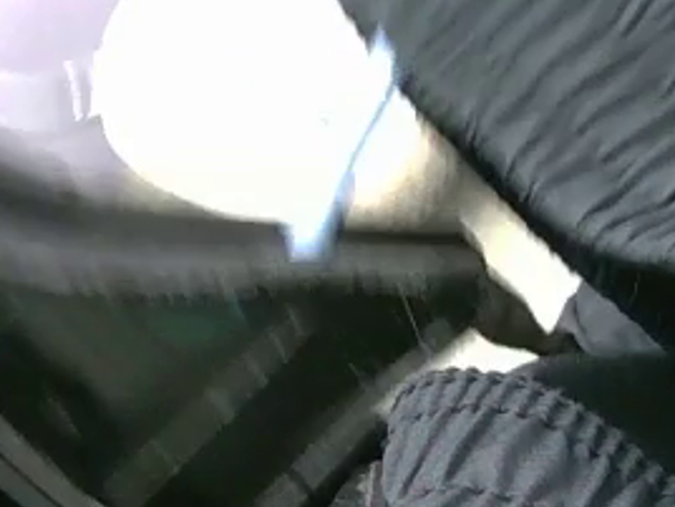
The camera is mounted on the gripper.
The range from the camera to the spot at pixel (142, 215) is 0.18 metres.
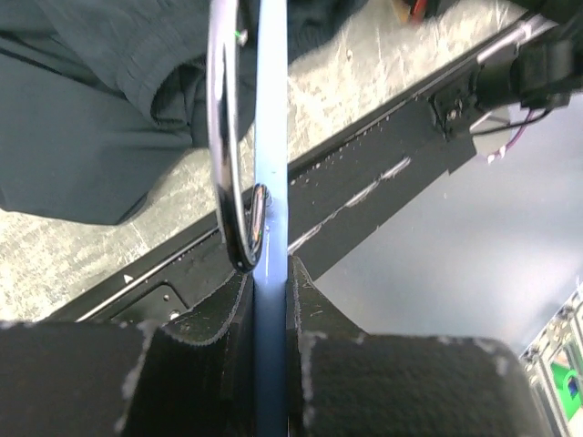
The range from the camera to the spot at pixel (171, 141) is 0.32 metres.
